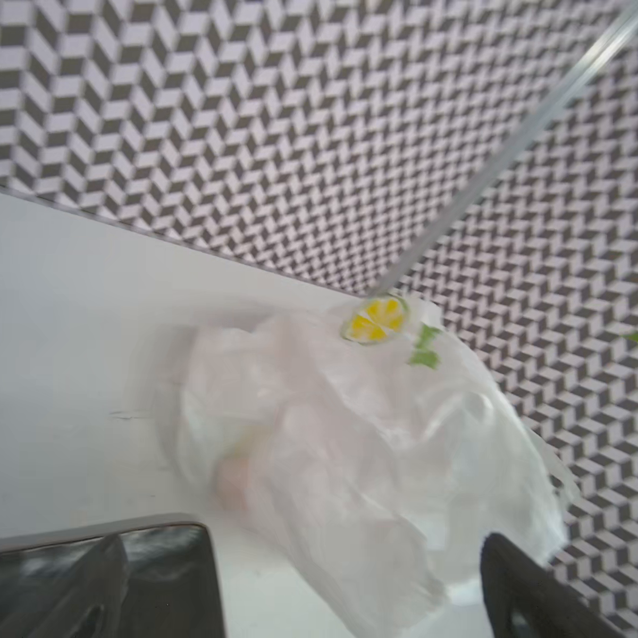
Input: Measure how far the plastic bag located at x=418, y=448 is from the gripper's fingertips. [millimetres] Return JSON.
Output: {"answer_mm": 128}
